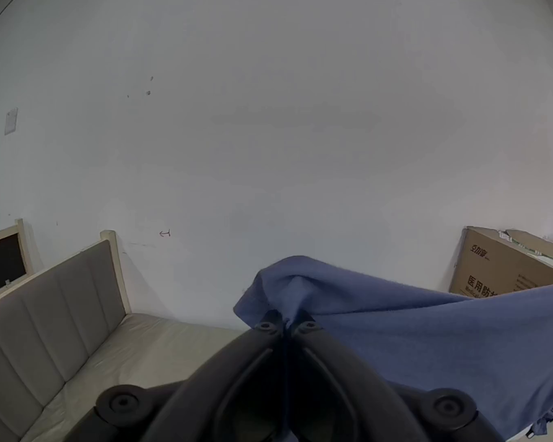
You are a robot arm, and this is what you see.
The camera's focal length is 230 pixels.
When the point at (189, 311) and the point at (386, 208) are compared by distance to the camera, the closer is the point at (386, 208).
When the point at (469, 99) and the point at (478, 228) are compared by distance to the camera, the closer is the point at (469, 99).
The camera is separated from the point at (263, 115) by 0.727 metres.
The point at (352, 121) has a depth from the camera of 0.717 metres.
Seen from the camera, the point at (297, 109) lies at a depth of 0.717 metres.
